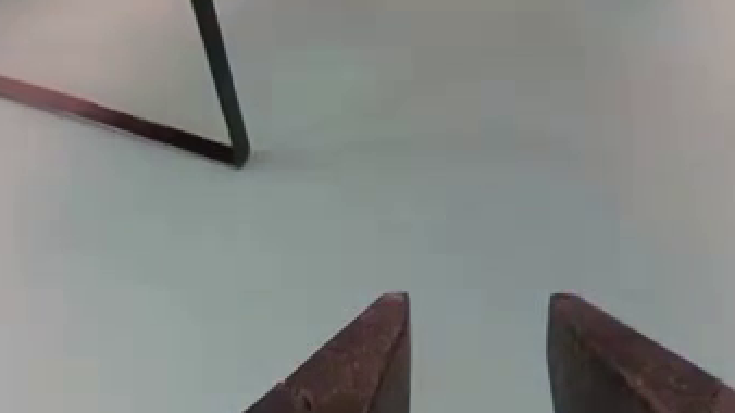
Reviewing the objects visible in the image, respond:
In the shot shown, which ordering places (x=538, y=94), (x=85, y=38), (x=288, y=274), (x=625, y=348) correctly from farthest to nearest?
(x=85, y=38) → (x=538, y=94) → (x=288, y=274) → (x=625, y=348)

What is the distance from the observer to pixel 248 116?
1.149ft

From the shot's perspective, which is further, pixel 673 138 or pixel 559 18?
pixel 559 18

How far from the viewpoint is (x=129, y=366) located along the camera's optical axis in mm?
269

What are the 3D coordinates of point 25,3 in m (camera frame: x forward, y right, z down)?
(0.408, -0.192, -0.115)

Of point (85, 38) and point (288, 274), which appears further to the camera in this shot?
point (85, 38)

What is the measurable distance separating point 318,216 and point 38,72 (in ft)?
0.58

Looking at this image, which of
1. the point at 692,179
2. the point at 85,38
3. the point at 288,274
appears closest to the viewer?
the point at 288,274

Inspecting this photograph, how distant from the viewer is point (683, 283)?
0.28 m

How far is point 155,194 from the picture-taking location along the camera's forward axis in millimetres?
320

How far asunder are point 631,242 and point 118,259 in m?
0.22

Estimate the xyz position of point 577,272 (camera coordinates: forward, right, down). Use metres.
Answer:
(0.289, 0.088, 0.028)

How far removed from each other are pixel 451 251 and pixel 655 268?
8.7cm

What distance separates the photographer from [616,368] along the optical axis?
0.08 meters

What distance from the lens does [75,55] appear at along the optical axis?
37.9cm

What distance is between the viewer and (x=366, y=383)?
0.07m

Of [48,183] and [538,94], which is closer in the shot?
[48,183]

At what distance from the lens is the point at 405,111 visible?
13.80 inches

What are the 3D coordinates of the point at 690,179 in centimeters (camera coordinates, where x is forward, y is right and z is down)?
(32.0, 15.2, -1.3)

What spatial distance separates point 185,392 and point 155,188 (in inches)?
4.00

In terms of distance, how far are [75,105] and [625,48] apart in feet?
0.95

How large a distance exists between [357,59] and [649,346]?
0.31 metres

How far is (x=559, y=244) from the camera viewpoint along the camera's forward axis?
0.30m
